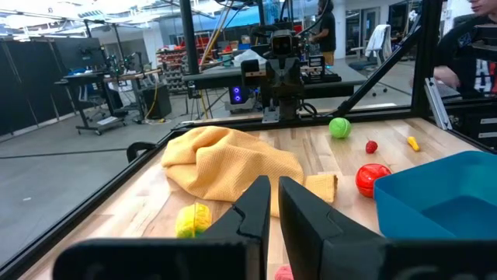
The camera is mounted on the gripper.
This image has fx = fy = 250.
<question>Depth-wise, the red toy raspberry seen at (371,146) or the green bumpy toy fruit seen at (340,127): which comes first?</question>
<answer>red toy raspberry</answer>
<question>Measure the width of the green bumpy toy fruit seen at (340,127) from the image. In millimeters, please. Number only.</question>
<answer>52</answer>
